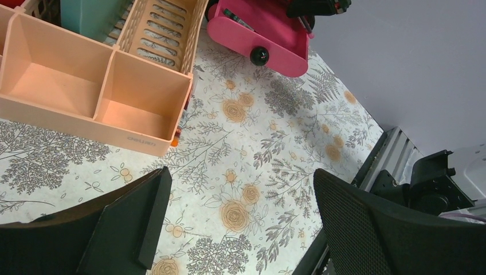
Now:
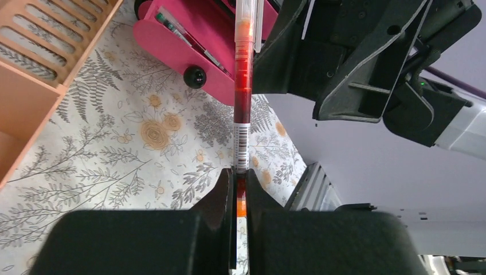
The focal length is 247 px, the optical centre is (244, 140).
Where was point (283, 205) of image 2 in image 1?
[359, 167]
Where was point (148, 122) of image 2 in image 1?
[227, 102]
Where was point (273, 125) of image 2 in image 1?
[341, 94]
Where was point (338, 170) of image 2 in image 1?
[423, 132]
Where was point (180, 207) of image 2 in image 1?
[261, 165]
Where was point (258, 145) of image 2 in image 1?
[327, 113]
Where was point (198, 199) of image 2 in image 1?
[275, 160]
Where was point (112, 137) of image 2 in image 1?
[203, 114]
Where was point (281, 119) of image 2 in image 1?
[349, 88]
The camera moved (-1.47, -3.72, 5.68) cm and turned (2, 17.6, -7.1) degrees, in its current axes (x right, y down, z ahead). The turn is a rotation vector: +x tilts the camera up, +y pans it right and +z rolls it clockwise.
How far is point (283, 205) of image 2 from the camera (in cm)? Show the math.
Match in image 1: (359, 167)
Lens distortion: small
Without the rotation = (359, 167) rotated by (-2, -17.6, 7.1) degrees = (272, 182)
Shift in y = 182 − 205 = -23 px
Pixels from centre = 182 − 140 = 42 px
Depth = (focal length × move down − pixels from centre × move ahead) / shift = (247 × (-3.72) − 42 × 5.68) / (-23) = (-918.84 − 238.56) / (-23) = -1157.4 / (-23) = 50.3 cm
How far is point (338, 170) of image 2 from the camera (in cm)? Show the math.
Match in image 1: (423, 132)
Lens distortion: small
Without the rotation = (423, 132) rotated by (-2, -17.6, 7.1) degrees = (325, 156)
Shift in y = 156 − 170 = -14 px
Pixels from centre = 156 − 140 = 16 px
Depth = (focal length × move down − pixels from centre × move ahead) / shift = (247 × (-3.72) − 16 × 5.68) / (-14) = (-918.84 − 90.88) / (-14) = -1009.72 / (-14) = 72.1 cm
